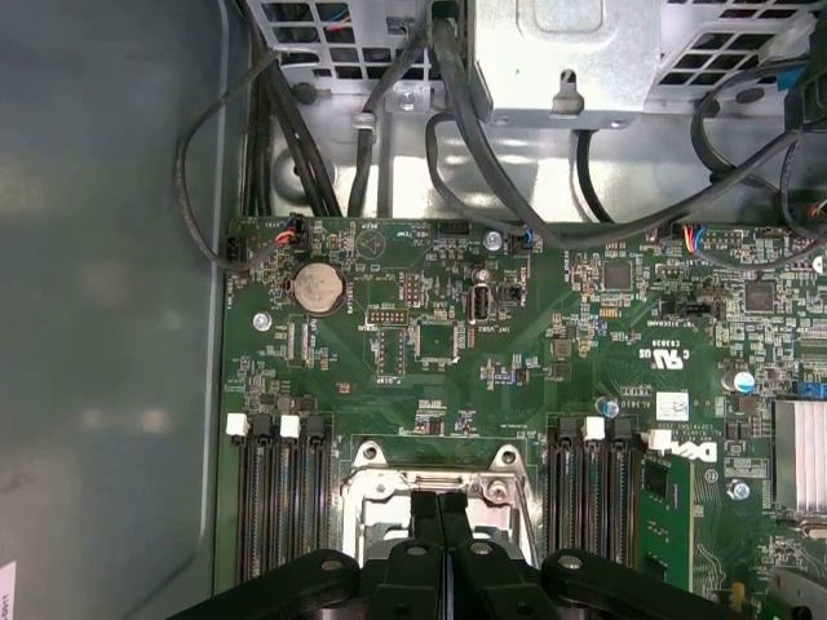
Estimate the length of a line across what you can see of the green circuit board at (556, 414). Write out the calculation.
True size ≈ 22.5 cm
Opposite edges: (222, 401), (773, 424)
Size in pixels = √((773 - 222)² + (424 - 401)²) = 551 px
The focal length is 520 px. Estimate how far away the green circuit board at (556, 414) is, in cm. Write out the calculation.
Distance from the camera = focal length × true size / size in pixels = 520 × 22.5 / 551 = 21.2 cm
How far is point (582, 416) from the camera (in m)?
0.19
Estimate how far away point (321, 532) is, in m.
0.20
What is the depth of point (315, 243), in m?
0.21
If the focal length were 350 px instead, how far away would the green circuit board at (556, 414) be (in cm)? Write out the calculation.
Distance from the camera = focal length × true size / size in pixels = 350 × 22.5 / 551 = 14.3 cm
